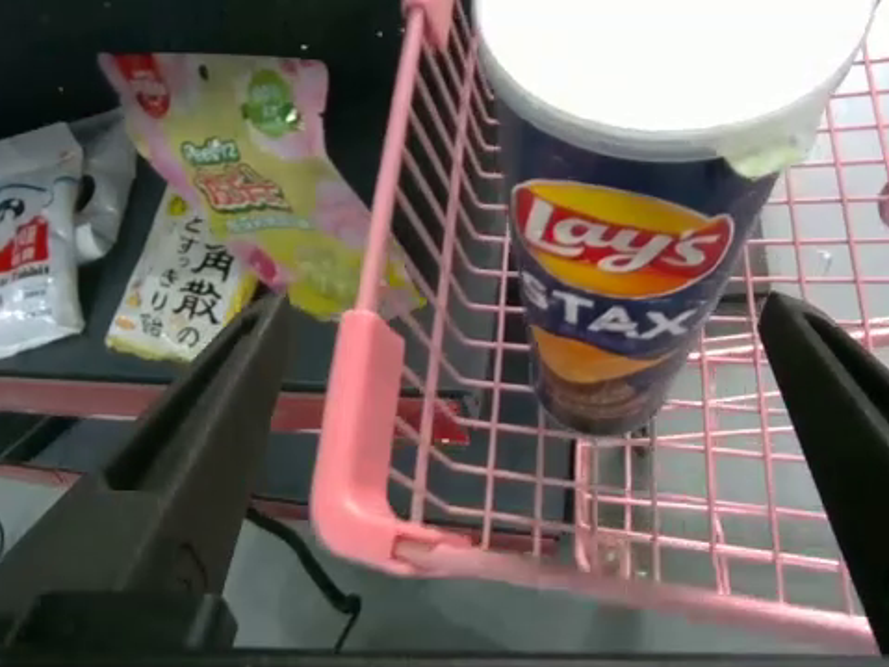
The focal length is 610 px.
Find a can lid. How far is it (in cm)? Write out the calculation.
Position in the image: (657, 80)
Edges: (490, 80), (839, 80)
Apparent size = 839 - 490 = 349 px
True size ≈ 5.8 cm
Depth = focal length × true size / apparent size = 610 × 5.8 / 349 = 10.1 cm
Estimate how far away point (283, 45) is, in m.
0.34
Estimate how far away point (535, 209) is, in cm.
13.6
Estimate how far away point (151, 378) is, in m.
0.51
